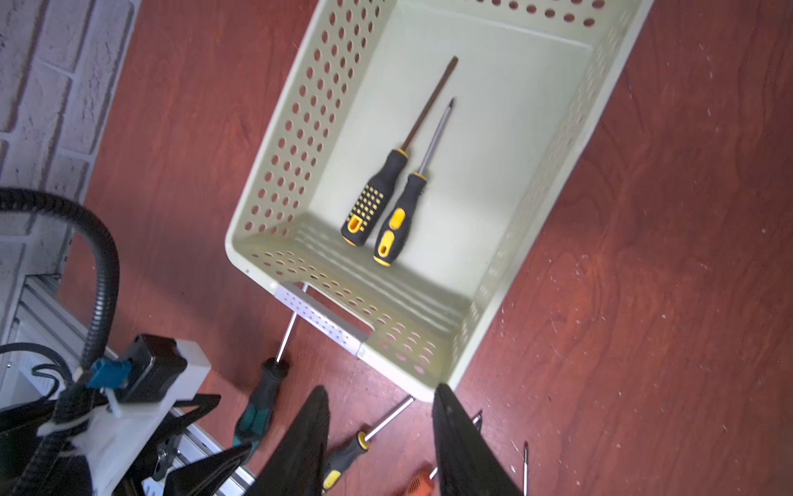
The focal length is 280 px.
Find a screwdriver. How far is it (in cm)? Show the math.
Location: (378, 190)
Edge pixels: (348, 242), (457, 57)
Size in the image = sqrt((457 - 348)**2 + (242 - 57)**2) = 215 px
Physical size ~ 19.3 cm
Distance from the camera = focal length * physical size / size in the image = 280 * 19.3 / 215 = 25.1 cm
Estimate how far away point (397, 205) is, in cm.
25.7
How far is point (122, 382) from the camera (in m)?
0.19
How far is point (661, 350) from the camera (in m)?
0.21
